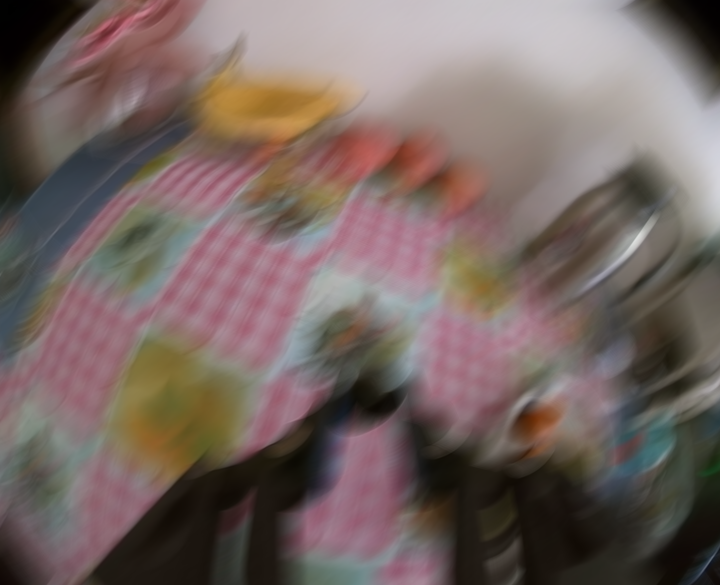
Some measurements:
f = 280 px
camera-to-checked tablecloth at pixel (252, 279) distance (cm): 23.1
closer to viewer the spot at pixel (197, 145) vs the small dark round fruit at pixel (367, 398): small dark round fruit at pixel (367, 398)
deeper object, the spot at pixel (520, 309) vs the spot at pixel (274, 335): spot at pixel (520, 309)
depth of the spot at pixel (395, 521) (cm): 17.2
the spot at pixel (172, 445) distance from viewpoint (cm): 14.8
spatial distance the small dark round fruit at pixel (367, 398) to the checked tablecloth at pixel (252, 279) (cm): 17.3
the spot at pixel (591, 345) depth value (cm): 36.9
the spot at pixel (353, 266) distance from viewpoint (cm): 27.3
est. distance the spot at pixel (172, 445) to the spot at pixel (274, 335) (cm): 12.2
